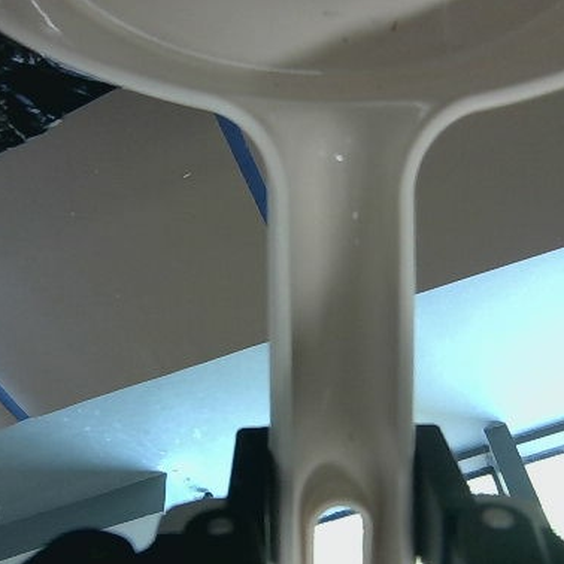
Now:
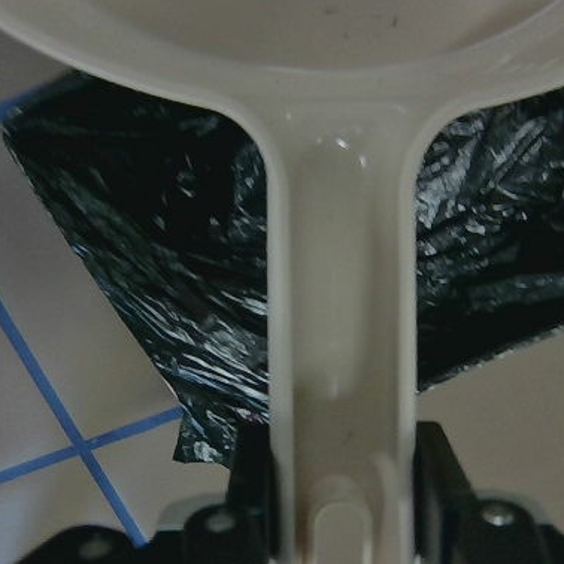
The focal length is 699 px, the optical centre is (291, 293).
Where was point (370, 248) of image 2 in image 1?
moved
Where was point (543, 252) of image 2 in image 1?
out of view
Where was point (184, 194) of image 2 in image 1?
out of view
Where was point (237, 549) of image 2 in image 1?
on the gripper
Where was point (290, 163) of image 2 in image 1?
moved
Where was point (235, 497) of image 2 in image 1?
on the gripper
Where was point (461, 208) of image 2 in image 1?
out of view
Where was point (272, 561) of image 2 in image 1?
moved
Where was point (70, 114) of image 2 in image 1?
out of view
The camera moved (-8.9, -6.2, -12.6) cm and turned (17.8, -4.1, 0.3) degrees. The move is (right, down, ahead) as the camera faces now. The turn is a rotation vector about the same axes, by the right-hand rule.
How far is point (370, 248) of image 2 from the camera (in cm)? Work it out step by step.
Match in image 1: it moved, so can't triangulate
Depth ≈ 15.2 cm
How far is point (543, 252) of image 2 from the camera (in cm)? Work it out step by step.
Match in image 1: out of view, so can't triangulate
Depth ≈ 40.0 cm
